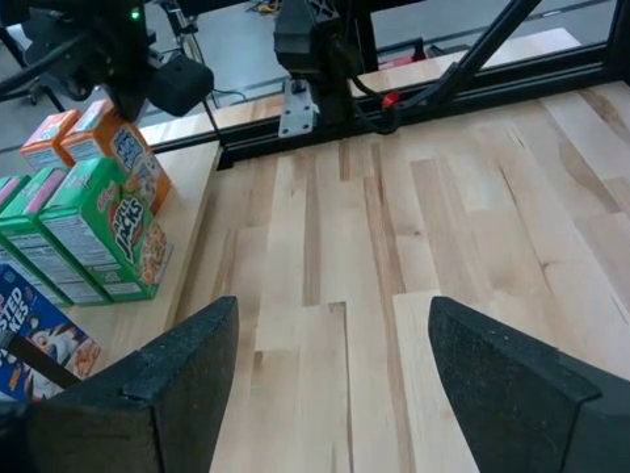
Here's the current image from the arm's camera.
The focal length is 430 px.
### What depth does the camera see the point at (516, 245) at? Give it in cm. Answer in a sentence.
The photo places the point at (516, 245) at a depth of 40.8 centimetres.

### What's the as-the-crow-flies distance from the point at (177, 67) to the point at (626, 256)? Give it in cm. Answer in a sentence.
distance from the point at (177, 67) to the point at (626, 256) is roughly 42.9 centimetres

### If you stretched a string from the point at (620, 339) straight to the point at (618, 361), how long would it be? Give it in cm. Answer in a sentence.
The direct distance between the point at (620, 339) and the point at (618, 361) works out to 1.9 centimetres.

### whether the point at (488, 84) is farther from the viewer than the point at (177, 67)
yep

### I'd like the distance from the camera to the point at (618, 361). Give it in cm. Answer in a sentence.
In camera coordinates, the point at (618, 361) has a depth of 31.4 centimetres.

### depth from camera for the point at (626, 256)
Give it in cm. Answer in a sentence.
The depth of the point at (626, 256) is 37.3 centimetres.

